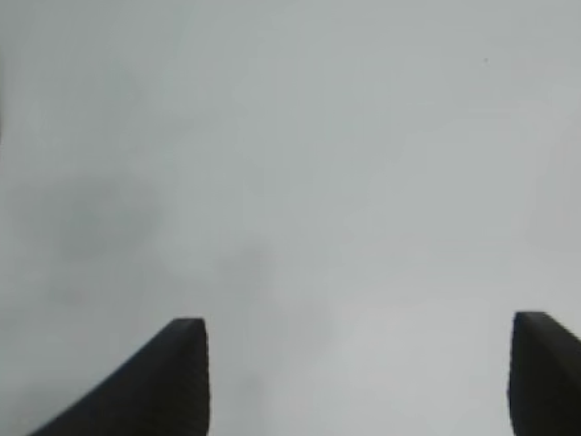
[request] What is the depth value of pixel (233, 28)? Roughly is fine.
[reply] Roughly 54 cm from the viewpoint.
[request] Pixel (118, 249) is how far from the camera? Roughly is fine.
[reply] Roughly 41 cm from the viewpoint.
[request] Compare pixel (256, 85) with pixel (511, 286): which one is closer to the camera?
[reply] pixel (511, 286)
